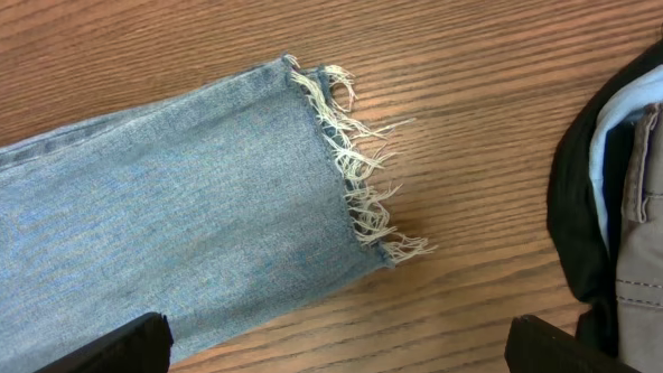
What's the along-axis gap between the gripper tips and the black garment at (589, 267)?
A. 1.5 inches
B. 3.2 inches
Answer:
B
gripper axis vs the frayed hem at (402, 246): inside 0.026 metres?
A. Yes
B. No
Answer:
B
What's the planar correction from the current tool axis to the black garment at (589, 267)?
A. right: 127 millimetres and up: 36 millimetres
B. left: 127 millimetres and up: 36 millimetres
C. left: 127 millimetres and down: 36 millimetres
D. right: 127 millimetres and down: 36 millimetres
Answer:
D
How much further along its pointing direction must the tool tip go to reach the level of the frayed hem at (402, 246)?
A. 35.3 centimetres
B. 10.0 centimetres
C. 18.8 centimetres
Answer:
B
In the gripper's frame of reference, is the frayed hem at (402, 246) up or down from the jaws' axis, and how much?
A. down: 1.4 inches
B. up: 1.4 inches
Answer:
A
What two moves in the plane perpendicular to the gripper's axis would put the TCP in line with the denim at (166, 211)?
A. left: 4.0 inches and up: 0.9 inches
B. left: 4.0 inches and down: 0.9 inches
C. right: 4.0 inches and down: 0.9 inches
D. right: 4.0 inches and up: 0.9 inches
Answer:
B
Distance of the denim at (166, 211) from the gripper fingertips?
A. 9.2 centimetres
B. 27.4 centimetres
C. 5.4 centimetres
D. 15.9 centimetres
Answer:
D
